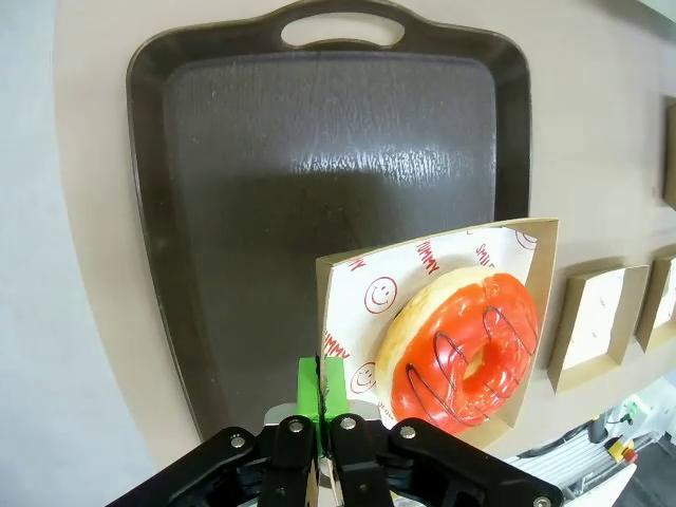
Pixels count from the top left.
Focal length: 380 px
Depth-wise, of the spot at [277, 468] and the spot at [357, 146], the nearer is the spot at [277, 468].
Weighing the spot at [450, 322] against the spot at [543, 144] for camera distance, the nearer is the spot at [450, 322].
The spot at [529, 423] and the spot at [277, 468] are 0.460 meters apart.
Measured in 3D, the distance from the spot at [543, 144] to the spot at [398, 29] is 0.166 meters.
